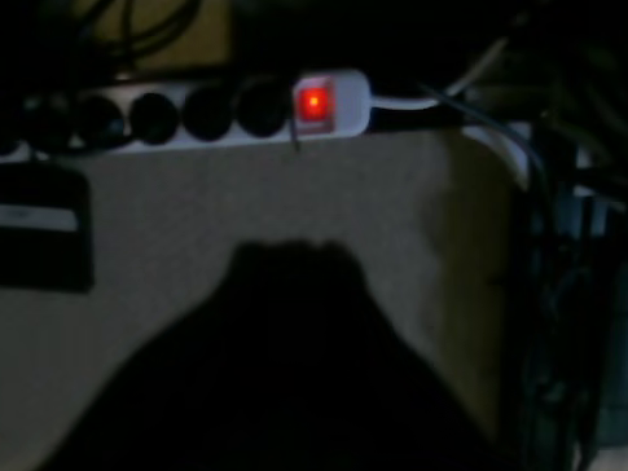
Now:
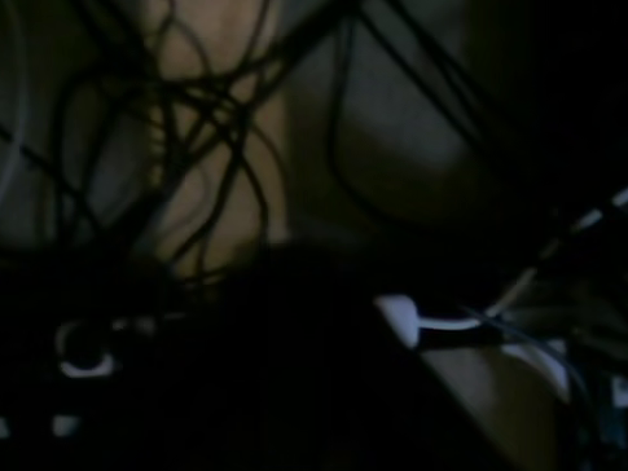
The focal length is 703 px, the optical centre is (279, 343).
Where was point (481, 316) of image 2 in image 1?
[440, 95]
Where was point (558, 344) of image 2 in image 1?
[523, 128]
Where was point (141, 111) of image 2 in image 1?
out of view
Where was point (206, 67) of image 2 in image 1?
out of view
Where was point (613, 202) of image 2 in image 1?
out of view
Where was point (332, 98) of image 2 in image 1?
out of view
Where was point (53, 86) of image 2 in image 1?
out of view
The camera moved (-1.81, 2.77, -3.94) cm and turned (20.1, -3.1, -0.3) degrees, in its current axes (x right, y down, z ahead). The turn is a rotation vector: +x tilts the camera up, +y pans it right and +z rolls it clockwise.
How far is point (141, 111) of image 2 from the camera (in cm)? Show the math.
In image 1: out of view, so can't triangulate
Depth by eye ≈ 69.1 cm
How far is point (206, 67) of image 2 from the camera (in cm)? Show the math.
In image 1: out of view, so can't triangulate
Depth by eye ≈ 67.9 cm
